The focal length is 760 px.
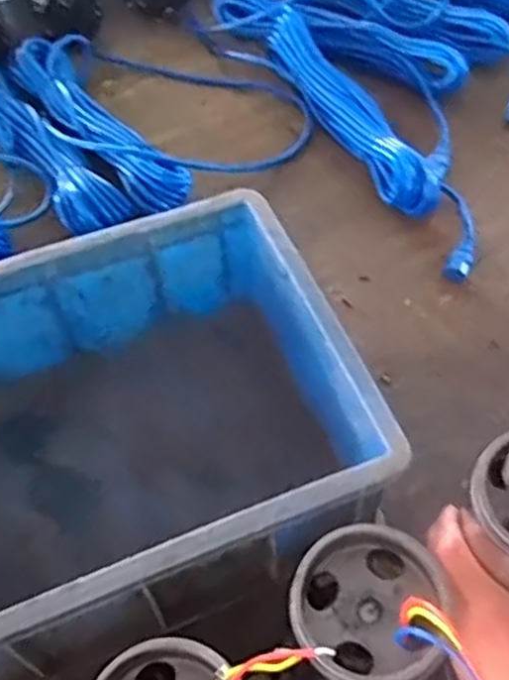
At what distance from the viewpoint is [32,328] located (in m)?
0.692

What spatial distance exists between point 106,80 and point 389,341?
0.535m

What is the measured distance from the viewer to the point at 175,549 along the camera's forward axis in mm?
497

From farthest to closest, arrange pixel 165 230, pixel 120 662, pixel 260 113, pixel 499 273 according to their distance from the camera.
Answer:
pixel 260 113 > pixel 499 273 > pixel 165 230 > pixel 120 662

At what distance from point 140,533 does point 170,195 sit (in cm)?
36.7

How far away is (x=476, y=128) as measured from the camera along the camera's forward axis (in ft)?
3.014

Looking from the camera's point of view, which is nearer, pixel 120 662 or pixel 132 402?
pixel 120 662

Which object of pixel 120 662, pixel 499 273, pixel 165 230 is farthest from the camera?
pixel 499 273

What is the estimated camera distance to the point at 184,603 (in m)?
0.601

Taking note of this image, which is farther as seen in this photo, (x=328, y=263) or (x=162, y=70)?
(x=162, y=70)

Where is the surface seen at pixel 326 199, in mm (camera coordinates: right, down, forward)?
(85, -165, 883)

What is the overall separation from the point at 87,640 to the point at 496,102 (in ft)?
2.508

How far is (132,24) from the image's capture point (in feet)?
3.501

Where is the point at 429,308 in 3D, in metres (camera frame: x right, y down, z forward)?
(0.183, -0.033, 0.785)

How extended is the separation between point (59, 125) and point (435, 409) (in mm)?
550

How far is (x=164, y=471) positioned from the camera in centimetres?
67.4

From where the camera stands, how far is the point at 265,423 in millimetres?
664

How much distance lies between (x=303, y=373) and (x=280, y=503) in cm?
19.5

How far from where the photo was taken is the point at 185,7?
1.083m

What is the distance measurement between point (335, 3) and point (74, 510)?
80.7 cm

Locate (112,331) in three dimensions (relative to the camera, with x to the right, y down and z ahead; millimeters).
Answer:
(-136, -8, 729)

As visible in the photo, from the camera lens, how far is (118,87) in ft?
3.245

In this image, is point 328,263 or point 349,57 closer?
point 328,263
